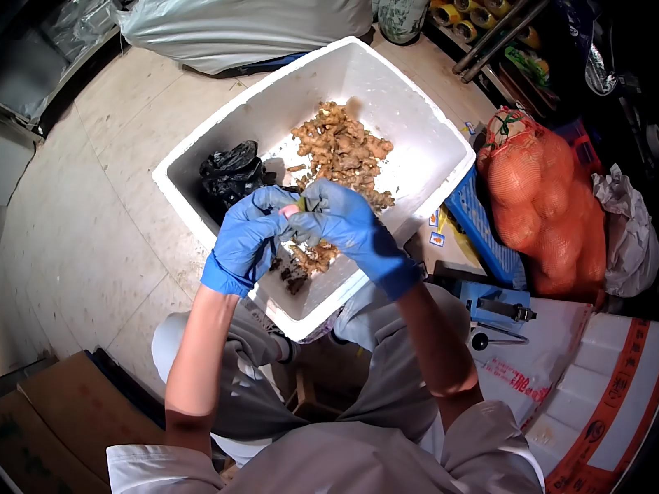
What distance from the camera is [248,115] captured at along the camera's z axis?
1.582ft

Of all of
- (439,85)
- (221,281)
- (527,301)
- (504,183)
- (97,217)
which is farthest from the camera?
(439,85)

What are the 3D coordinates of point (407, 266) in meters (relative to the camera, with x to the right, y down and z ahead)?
(0.076, 0.019, 0.237)

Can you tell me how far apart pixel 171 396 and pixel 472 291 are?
61.3 centimetres

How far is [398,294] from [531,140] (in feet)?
1.99

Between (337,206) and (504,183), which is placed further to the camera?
(504,183)

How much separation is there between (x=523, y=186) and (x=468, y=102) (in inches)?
26.97

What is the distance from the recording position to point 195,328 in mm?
228

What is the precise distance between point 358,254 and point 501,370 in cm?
58.1

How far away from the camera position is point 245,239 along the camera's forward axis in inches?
8.65

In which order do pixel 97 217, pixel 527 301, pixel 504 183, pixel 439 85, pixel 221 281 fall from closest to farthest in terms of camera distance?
pixel 221 281 → pixel 504 183 → pixel 527 301 → pixel 97 217 → pixel 439 85

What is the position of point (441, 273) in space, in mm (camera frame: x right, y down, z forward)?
(381, 87, 796)

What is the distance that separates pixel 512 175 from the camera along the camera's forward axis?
1.497 feet

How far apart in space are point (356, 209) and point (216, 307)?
0.17 metres

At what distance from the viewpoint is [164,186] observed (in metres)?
0.41

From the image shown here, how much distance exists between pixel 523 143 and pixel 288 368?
938 mm

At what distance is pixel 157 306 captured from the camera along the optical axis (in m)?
0.66

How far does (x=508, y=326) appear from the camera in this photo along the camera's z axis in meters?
0.57

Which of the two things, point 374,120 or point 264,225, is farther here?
point 374,120

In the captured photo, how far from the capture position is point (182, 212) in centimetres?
41.0

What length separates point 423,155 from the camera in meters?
0.66

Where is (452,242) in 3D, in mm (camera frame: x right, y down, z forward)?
(428, -19, 807)

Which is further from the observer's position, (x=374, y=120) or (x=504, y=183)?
(x=374, y=120)
